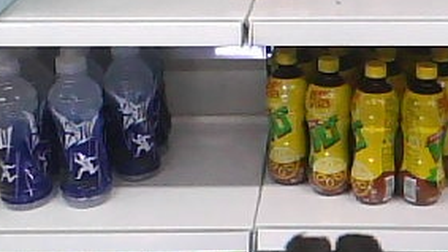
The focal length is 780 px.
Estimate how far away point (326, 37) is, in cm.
94.9
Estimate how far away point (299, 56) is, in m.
1.118
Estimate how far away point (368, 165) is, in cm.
108.8
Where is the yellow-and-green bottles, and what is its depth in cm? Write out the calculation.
Location: (377, 132)
Opposite edges: (372, 203), (376, 61)
Span in the image = √((376 − 372)² + (203 − 61)²) = 142 px
True span ≈ 20.6 cm
Distance from the camera = focal length × true span / span in the image = 780 × 20.6 / 142 = 113.2 cm
